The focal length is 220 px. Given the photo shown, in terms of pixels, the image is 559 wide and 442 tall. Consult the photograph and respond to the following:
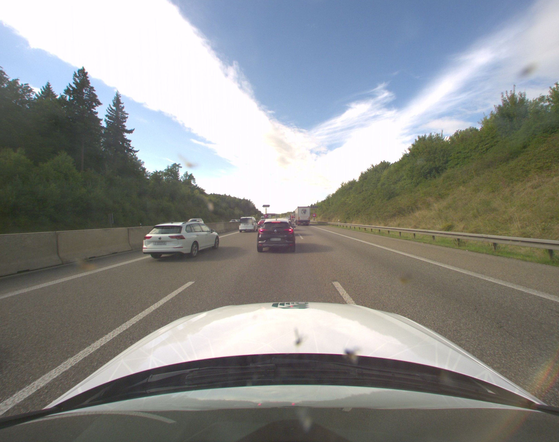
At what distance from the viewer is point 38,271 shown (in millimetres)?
7163

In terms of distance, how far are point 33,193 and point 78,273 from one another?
32.2 meters

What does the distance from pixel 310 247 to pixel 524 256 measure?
8303 millimetres

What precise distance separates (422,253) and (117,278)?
1075 centimetres

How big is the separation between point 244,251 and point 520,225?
48.0 ft

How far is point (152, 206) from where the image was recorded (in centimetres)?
5179

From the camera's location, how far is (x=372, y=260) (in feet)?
25.5

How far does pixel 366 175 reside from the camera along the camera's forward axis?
209 feet

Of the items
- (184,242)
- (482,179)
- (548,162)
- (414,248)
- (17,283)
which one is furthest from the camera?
(482,179)

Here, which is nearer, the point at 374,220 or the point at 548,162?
the point at 548,162

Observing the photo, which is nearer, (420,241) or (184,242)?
(184,242)

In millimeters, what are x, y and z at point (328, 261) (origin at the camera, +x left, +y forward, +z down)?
(-1759, 7875, 1415)

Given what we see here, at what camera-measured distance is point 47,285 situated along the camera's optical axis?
5536 mm

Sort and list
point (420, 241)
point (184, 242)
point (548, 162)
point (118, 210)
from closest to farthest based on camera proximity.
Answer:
point (184, 242), point (420, 241), point (548, 162), point (118, 210)

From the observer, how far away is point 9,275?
6.68 meters

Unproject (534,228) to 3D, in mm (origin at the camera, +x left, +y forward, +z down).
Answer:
(-12723, 10710, 387)

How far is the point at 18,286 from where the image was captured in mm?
5574

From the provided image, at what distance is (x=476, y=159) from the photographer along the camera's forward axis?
2171cm

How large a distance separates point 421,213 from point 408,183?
51.5 ft

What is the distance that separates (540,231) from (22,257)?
20766 millimetres

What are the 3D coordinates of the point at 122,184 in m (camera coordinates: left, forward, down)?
(36.94, 54.06, -8.63)

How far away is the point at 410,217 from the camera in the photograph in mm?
23394

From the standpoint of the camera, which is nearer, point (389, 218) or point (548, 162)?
point (548, 162)
